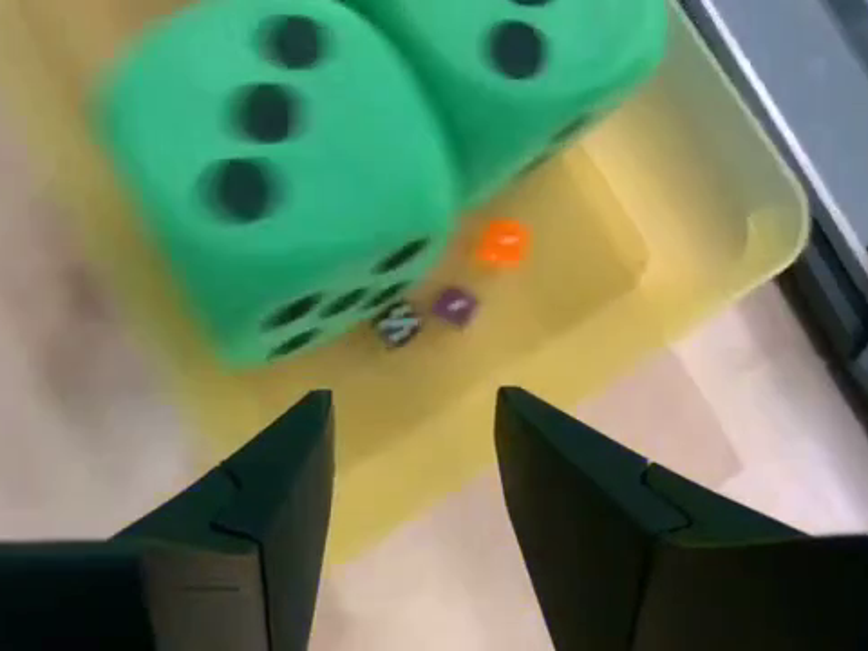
Query: Were the two exactly the same model, which would appear tinier in this gripper's view, the teal die located at <272, 132> or the small black die located at <400, 322>?
Result: the small black die
Query: In OpenGL-style texture coordinates with v = 0 at the bottom of the image, which has the greater v, the teal die located at <272, 132> or the small black die located at <400, 322>?
Result: the teal die
Query: Which wording, farther from or closer to, turns 'the teal die located at <272, 132> is ___ the lens than the small black die located at <400, 322>' into an incorrect statement?
Result: farther from
